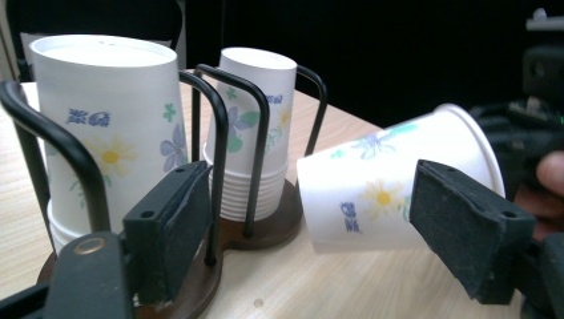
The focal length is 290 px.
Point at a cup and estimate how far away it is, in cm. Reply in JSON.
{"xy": [355, 177], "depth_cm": 12.8}
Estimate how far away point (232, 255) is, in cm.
22.2
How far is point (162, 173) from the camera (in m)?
0.136
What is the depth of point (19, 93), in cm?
10.3
